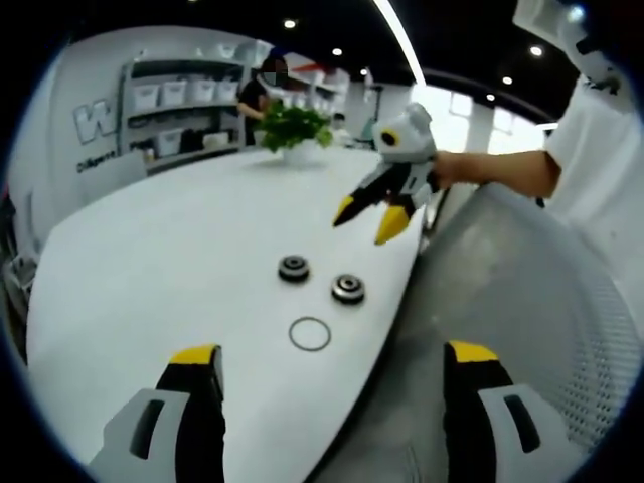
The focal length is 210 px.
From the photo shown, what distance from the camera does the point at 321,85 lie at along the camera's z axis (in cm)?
302.5

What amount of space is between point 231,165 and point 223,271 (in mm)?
805

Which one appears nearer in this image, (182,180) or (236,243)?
(236,243)

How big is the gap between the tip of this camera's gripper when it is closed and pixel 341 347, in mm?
101

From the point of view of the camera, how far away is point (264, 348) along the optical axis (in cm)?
19.3

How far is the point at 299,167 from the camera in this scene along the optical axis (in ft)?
2.945

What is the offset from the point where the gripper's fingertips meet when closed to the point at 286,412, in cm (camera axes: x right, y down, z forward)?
(-3.9, 8.2, 2.5)

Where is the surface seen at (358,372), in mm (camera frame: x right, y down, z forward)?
(29, 121, 181)

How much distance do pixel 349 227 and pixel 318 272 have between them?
6.17 inches

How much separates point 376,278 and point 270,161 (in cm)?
91.9

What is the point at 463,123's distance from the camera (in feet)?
11.809

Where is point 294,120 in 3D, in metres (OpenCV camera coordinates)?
(-0.141, -0.527, 0.765)

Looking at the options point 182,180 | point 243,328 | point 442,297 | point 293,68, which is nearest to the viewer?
point 243,328

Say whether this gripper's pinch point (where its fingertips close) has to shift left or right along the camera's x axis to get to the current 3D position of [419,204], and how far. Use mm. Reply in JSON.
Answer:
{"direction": "right", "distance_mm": 106}

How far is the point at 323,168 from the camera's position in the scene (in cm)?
91.3

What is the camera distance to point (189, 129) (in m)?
1.732

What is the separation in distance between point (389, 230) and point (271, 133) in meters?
0.816

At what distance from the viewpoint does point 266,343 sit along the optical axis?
7.84 inches

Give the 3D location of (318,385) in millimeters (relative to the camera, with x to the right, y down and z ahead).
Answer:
(-9, 126, 166)

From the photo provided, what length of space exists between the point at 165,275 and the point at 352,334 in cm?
28.3

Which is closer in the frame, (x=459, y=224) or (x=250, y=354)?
(x=250, y=354)

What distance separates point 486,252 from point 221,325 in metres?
0.332

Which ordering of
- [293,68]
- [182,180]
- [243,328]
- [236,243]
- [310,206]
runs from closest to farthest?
1. [243,328]
2. [236,243]
3. [310,206]
4. [182,180]
5. [293,68]

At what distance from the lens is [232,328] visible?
20.8cm

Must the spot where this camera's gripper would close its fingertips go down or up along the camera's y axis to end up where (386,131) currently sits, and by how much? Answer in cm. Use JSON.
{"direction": "up", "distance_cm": 20.7}

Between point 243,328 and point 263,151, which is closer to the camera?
point 243,328

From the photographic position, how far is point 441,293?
0.854ft
